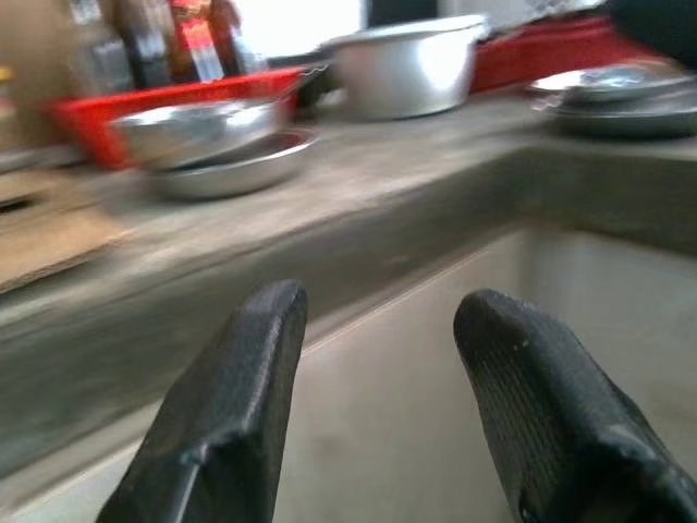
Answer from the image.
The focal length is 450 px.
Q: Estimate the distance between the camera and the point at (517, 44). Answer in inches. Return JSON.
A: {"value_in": 28.1}
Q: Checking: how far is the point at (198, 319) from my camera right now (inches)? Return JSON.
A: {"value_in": 10.6}
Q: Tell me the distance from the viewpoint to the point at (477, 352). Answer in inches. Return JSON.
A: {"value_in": 3.6}
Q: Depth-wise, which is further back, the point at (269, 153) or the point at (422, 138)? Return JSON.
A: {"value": "point at (422, 138)"}
